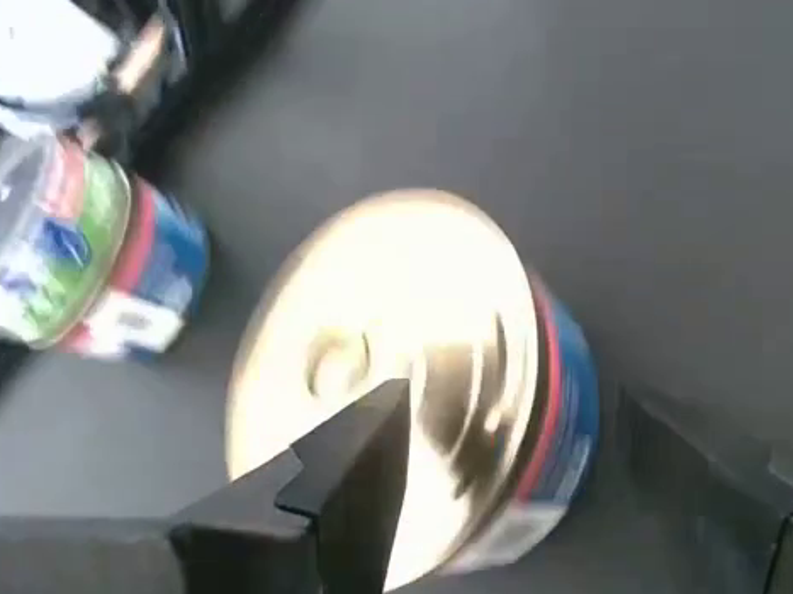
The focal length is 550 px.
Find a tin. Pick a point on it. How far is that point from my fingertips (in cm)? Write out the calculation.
Where the fingertips would meet: pixel (518, 406), depth ≈ 11.0 cm
Tin: pixel (129, 328), depth ≈ 23.7 cm
Ahead = object depth - fingertip depth = 23.7 - 11.0 = 12.7 cm
Right of the fingertips ≈ -15.7 cm
Down from the fingertips ≈ -1.1 cm
Straight-line distance = sqrt(ahead^2 + right^2 + down^2) = sqrt(12.7^2 + (-15.7)^2 + (-1.1)^2) = 20.2 cm
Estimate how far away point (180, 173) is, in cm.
31.1
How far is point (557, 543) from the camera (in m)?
0.129
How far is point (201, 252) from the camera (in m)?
0.256
